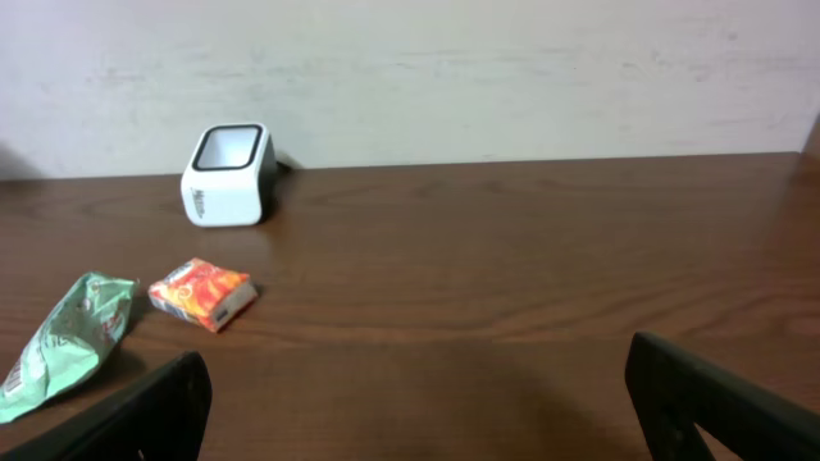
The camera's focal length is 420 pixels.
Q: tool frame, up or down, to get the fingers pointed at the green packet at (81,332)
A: down
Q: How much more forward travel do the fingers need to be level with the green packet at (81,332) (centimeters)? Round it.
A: 16
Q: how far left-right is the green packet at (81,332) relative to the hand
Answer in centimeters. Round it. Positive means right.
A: -23
